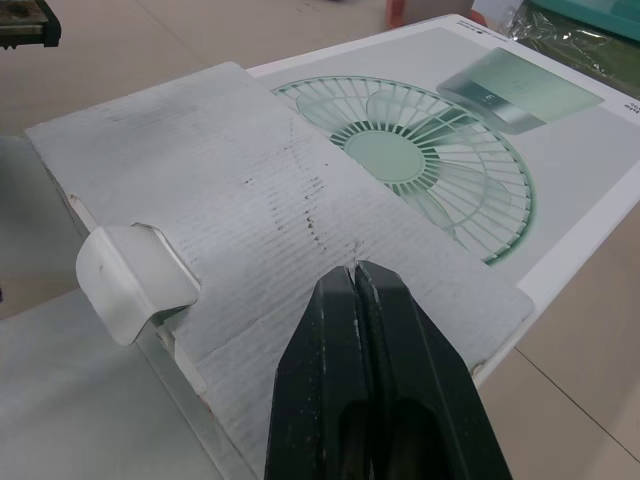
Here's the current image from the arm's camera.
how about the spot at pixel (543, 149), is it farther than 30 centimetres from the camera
nope

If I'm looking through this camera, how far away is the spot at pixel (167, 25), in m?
The depth of the spot at pixel (167, 25) is 0.363 metres.

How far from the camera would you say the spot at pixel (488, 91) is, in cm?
The spot at pixel (488, 91) sits 18.8 centimetres from the camera.

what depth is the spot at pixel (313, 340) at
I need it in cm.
The distance from the camera to the spot at pixel (313, 340) is 7.0 centimetres.

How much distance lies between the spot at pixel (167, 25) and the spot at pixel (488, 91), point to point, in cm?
Straight-line distance, the spot at pixel (167, 25) to the spot at pixel (488, 91): 31.4 centimetres.

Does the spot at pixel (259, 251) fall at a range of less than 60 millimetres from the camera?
nope

